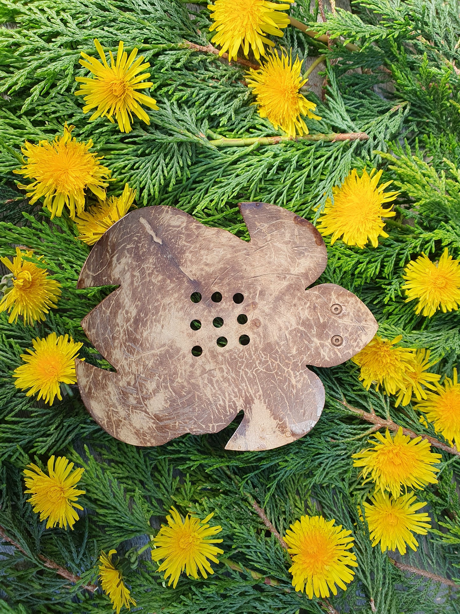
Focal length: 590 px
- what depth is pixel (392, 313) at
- 29.2 centimetres.
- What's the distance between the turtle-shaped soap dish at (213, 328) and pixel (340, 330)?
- 5.7 centimetres.
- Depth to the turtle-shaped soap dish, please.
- 26.7 centimetres.
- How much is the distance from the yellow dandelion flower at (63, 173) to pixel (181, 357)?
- 9.7 centimetres.
